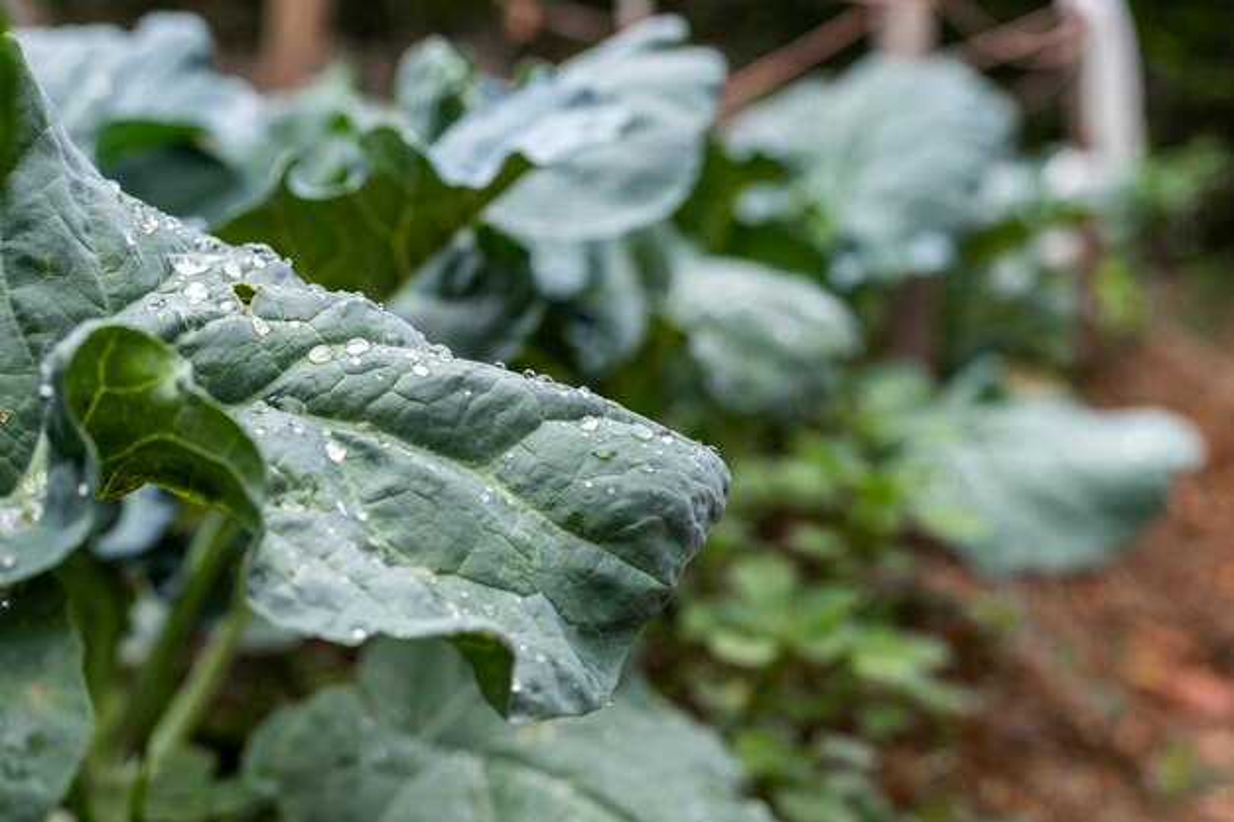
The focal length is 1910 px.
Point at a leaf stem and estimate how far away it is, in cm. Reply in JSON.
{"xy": [176, 627], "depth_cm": 68.6}
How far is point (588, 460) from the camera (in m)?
0.48
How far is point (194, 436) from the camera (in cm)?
46.0
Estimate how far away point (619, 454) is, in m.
0.48
